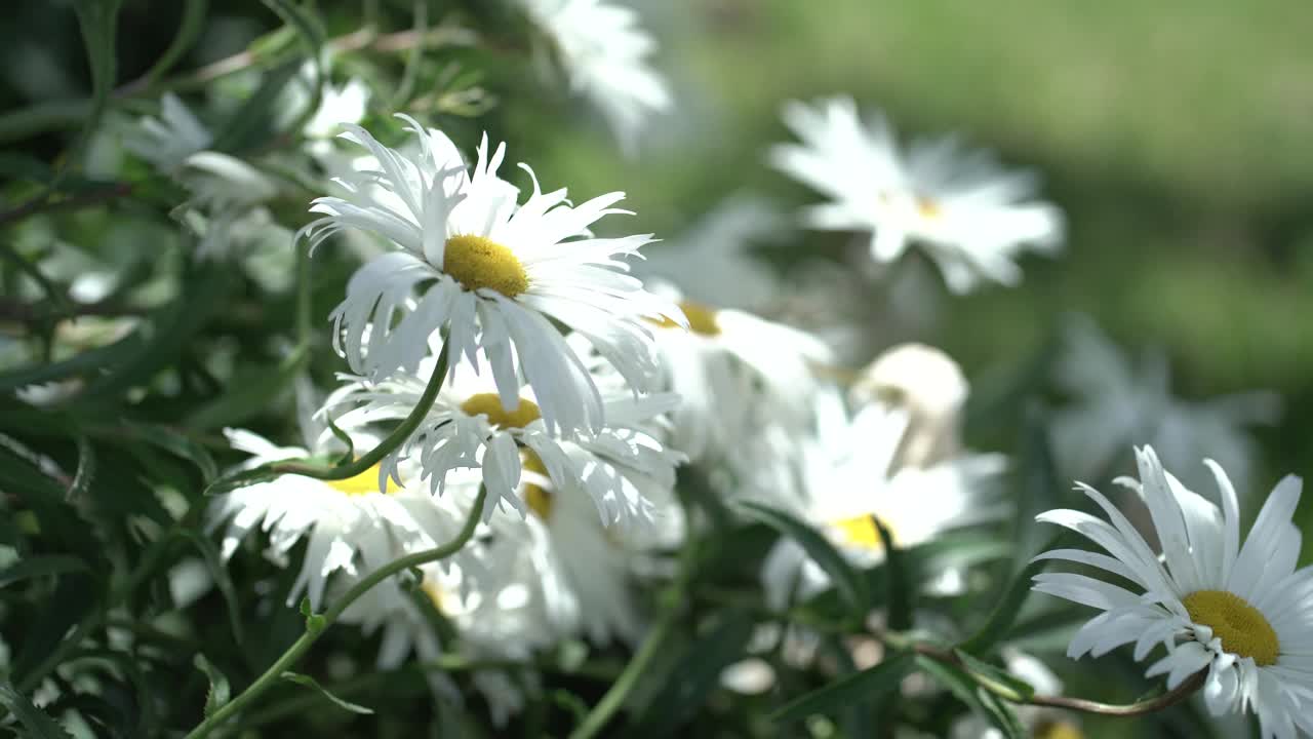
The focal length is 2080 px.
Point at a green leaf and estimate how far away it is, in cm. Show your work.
Pixel: (163, 337)
Edge pixels: (85, 400), (225, 275)
Size in the image = √((225 - 85)² + (400 - 275)²) = 188 px
Physical size ≈ 4.8 cm
Distance from the camera = focal length × physical size / size in the image = 2080 × 4.8 / 188 = 53.1 cm
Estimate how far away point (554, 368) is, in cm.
41.8
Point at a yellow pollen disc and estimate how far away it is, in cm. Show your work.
Pixel: (1234, 625)
Edge pixels: (1191, 593), (1278, 654)
Size in the image = √((1278 - 1191)² + (654 - 593)²) = 106 px
Physical size ≈ 2.2 cm
Distance from the camera = focal length × physical size / size in the image = 2080 × 2.2 / 106 = 43.2 cm
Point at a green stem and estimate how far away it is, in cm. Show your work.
Pixel: (1065, 701)
Edge pixels: (881, 637), (1194, 693)
Size in the image = √((1194 - 881)² + (693 - 637)²) = 318 px
Physical size ≈ 6.7 cm
Distance from the camera = focal length × physical size / size in the image = 2080 × 6.7 / 318 = 43.8 cm
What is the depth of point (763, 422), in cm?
61.2
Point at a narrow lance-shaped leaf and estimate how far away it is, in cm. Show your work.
Pixel: (848, 691)
Edge pixels: (773, 720), (913, 663)
Size in the image = √((913 - 773)² + (720 - 663)²) = 151 px
Physical size ≈ 3.6 cm
Distance from the camera = focal length × physical size / size in the image = 2080 × 3.6 / 151 = 49.6 cm
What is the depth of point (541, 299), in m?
0.432
